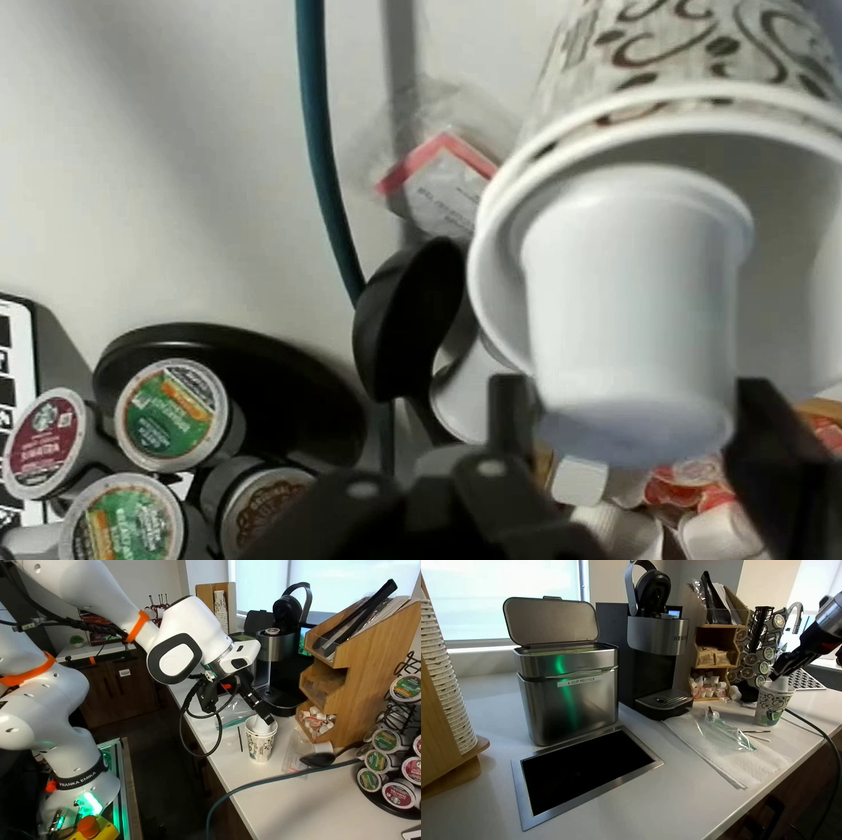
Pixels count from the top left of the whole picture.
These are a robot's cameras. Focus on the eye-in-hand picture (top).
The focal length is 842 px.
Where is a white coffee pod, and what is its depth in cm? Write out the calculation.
Location: (633, 304)
Opposite edges: (613, 466), (643, 165)
Size in pixels = √((643 − 613)² + (466 − 165)²) = 302 px
Actual size ≈ 5.8 cm
Distance from the camera = focal length × actual size / size in pixels = 842 × 5.8 / 302 = 16.2 cm
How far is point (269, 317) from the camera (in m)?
0.402
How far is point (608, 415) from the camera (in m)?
0.153
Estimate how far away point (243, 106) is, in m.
0.306
